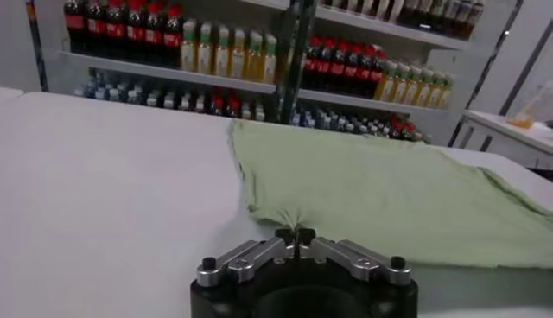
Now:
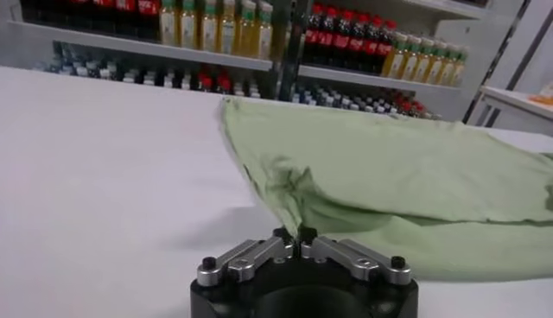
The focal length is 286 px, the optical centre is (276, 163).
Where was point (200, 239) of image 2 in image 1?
[209, 208]
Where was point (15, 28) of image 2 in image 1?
[64, 56]
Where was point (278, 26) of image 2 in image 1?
[281, 55]
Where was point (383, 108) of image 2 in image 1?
[376, 127]
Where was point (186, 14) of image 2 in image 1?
[202, 45]
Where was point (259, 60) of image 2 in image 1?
[264, 85]
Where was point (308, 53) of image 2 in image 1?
[307, 78]
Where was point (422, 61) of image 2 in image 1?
[411, 87]
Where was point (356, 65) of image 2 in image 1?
[351, 89]
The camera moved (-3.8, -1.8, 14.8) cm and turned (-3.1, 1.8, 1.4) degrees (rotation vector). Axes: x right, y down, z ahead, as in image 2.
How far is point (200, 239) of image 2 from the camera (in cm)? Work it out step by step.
In image 1: (209, 208)
Lens distortion: small
Without the rotation = (209, 208) rotated by (3.1, -1.8, -1.4) degrees = (201, 194)
Shift in y = 194 - 239 = -45 px
Pixels from centre = 194 - 163 = 31 px
Depth = (focal length * move down - pixels from centre * move ahead) / shift = (286 * (-1.8) - 31 * 14.8) / (-45) = (-514.8 - 458.8) / (-45) = -973.6 / (-45) = 21.6 cm
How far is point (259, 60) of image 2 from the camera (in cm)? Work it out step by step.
In image 1: (264, 85)
Lens distortion: small
Without the rotation = (264, 85) rotated by (3.1, -1.8, -1.4) degrees = (253, 68)
Shift in y = 68 - 60 = 8 px, too small to triangulate
Depth by eye: about 113.3 cm
